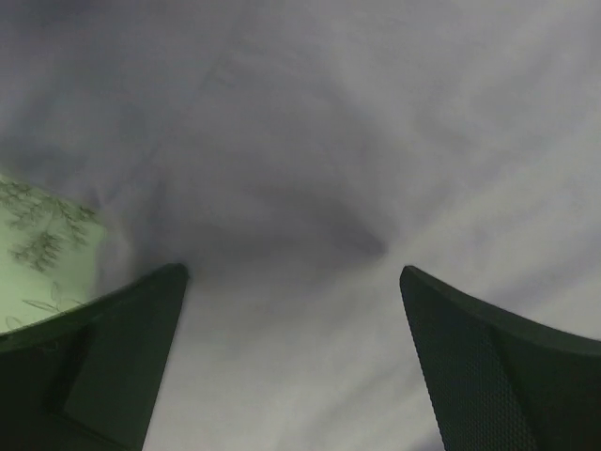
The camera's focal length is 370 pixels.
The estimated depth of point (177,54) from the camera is 13 centimetres.
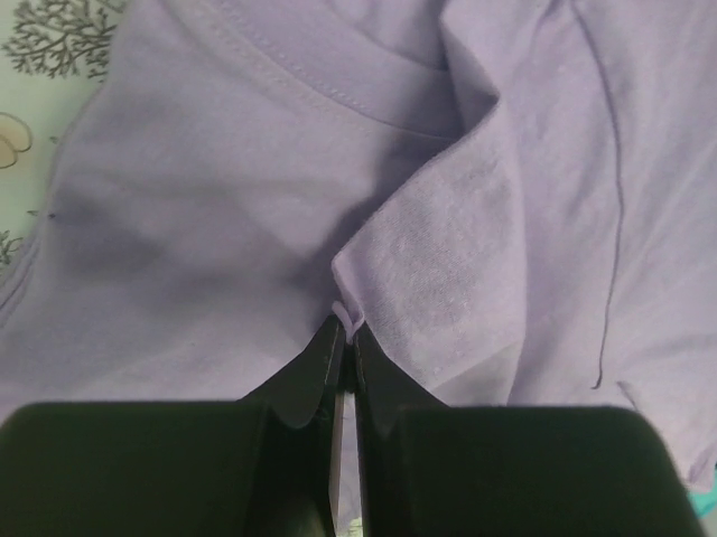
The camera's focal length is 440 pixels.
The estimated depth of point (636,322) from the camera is 25 centimetres.
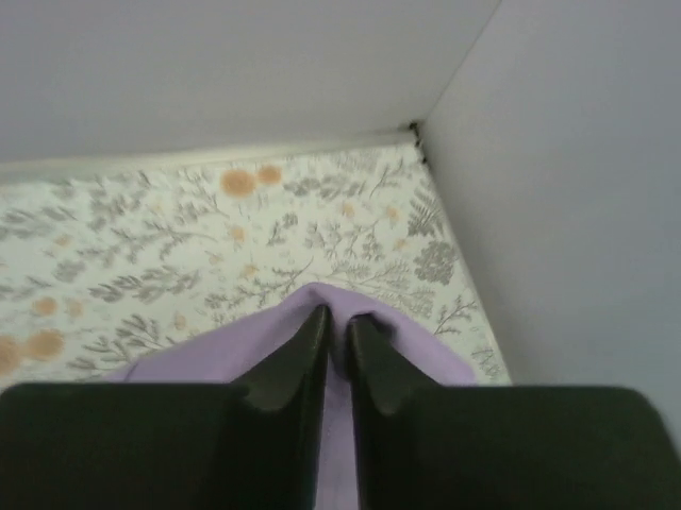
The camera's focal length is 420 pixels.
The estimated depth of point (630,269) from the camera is 36 centimetres.
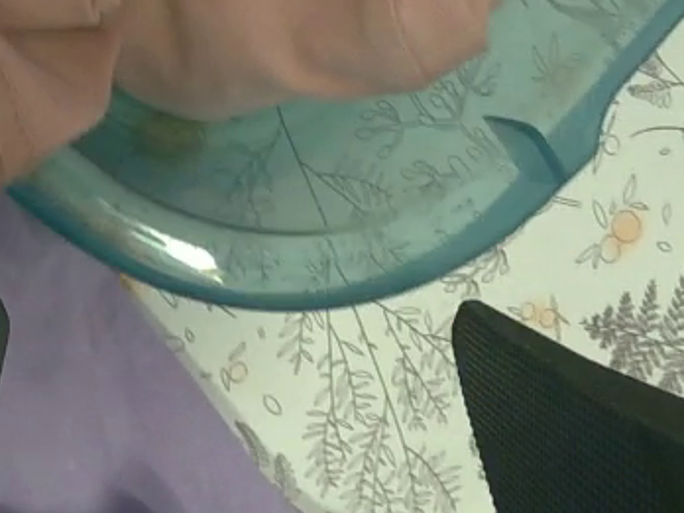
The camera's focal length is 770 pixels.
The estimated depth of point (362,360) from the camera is 25 centimetres.
